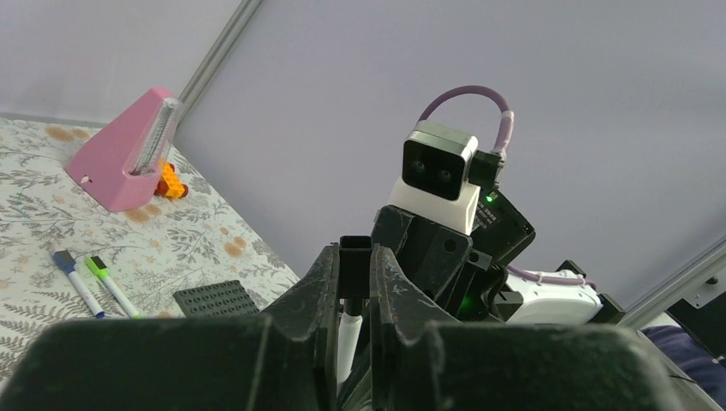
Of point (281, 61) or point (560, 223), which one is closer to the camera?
point (560, 223)

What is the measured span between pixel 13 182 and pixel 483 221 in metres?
0.614

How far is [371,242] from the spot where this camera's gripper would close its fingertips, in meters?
0.010

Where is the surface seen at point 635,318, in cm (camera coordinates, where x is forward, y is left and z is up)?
(70.2, -52.3, -21.1)

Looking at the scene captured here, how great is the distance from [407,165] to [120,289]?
17.92 inches

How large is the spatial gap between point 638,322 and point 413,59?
68.2cm

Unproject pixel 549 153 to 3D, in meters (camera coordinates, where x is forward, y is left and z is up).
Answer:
(0.718, -0.362, 0.109)

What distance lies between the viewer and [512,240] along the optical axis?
0.960 ft

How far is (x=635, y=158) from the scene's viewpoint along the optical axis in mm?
681

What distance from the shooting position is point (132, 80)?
74.7 cm

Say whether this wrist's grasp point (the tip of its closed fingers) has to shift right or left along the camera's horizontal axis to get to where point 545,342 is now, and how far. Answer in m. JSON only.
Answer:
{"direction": "right", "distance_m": 0.018}

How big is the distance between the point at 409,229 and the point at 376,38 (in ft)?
2.155

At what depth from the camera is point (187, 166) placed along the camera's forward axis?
84.3cm

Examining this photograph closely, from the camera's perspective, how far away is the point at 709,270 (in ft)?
2.199

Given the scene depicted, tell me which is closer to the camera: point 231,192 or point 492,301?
point 492,301

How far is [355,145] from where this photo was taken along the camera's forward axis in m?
0.812

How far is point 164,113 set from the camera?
0.565 m

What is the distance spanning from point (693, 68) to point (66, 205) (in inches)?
41.27

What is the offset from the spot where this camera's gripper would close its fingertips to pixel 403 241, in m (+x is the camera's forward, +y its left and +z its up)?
(0.079, -0.026, -0.001)

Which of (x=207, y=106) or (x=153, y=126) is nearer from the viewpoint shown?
(x=153, y=126)

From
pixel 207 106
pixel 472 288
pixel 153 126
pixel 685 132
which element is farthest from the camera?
pixel 207 106

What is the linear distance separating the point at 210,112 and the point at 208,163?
4.91 inches

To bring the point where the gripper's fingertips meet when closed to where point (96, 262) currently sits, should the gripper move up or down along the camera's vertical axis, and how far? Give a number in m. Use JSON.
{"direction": "down", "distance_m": 0.051}

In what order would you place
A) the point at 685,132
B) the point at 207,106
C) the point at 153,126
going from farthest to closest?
the point at 207,106, the point at 685,132, the point at 153,126

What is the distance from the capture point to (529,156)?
2.388 feet

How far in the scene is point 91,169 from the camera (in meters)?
0.571

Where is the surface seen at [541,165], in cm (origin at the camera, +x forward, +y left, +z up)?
(72.4, -34.9, 8.7)
